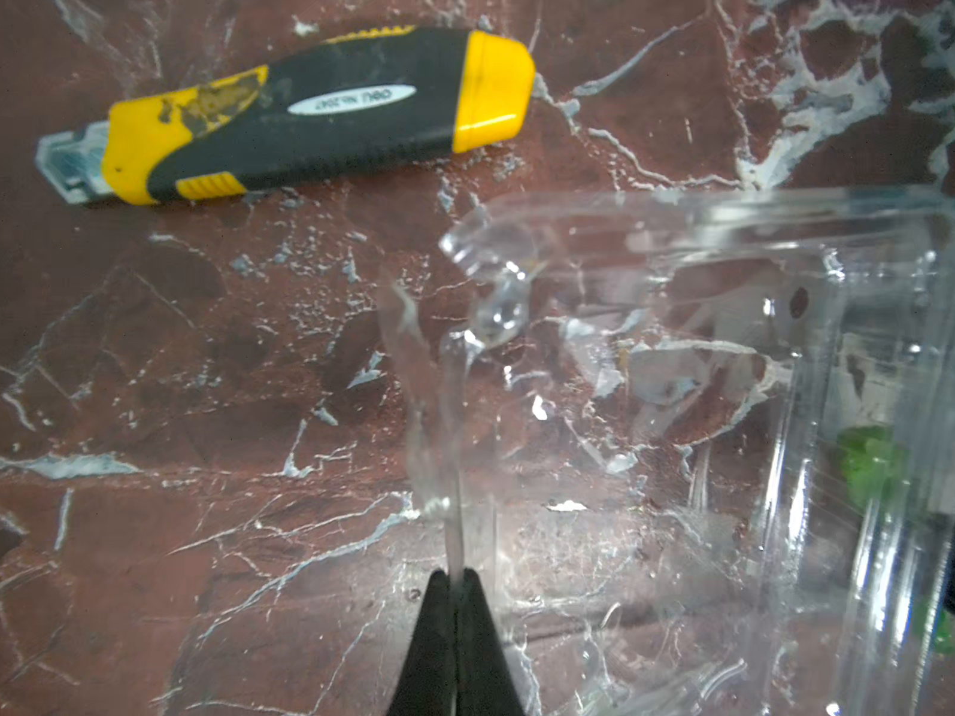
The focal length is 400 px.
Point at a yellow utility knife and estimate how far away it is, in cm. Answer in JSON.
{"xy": [391, 96], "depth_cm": 12.2}
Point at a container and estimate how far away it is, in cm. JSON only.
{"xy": [691, 342], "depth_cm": 16.1}
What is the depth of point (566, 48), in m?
0.146
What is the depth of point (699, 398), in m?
0.163
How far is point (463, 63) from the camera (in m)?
0.122
